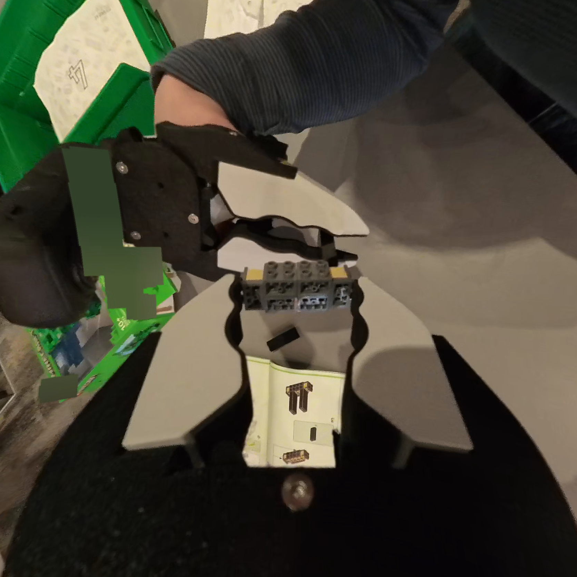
Input: How far into the scene is the dark grey brick assembly at (297, 286), counting from the camera? I need it in cm. Answer in JSON.
Output: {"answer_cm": 12.9}
Input: How far into the scene is the black brick at (283, 338), counting from the camera? I need it in cm. Answer in JSON.
Output: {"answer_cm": 38.4}
Input: How far into the scene is the point at (471, 176), counting from the camera? I need it in cm. Answer in JSON.
Output: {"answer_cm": 29.1}
Input: How far into the scene is the green bin at (19, 59), counting from the camera? I need it in cm. Answer in JSON.
Output: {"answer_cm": 42.8}
Input: How far into the scene is the point at (264, 3), counting from the camera? I need it in cm. Answer in JSON.
Output: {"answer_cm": 34.5}
